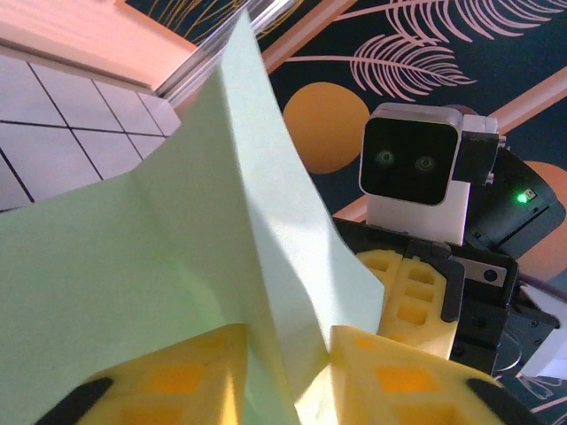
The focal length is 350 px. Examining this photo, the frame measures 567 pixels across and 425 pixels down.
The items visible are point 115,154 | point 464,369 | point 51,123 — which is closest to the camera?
point 464,369

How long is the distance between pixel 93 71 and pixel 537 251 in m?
0.810

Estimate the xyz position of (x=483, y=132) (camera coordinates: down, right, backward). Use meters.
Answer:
(-0.036, 0.089, -0.154)

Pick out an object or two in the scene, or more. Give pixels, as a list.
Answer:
- paper (178, 249)

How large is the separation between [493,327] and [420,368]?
0.406 feet

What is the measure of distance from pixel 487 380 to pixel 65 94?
0.540m

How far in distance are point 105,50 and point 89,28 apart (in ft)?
0.171

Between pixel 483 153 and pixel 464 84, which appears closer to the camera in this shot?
pixel 483 153

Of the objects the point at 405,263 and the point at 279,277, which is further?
the point at 405,263

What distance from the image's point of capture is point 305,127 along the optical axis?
27.90 inches

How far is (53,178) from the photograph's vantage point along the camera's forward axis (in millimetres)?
365

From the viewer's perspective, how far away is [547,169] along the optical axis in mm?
603

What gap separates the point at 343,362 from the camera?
0.252ft

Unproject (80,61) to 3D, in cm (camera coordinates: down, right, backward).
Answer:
(-23.3, -30.8, -52.9)

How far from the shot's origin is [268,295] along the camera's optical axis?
8.5 cm

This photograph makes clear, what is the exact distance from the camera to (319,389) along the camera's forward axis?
9.5 cm

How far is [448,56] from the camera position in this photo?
2.047ft

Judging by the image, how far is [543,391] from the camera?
0.590 m
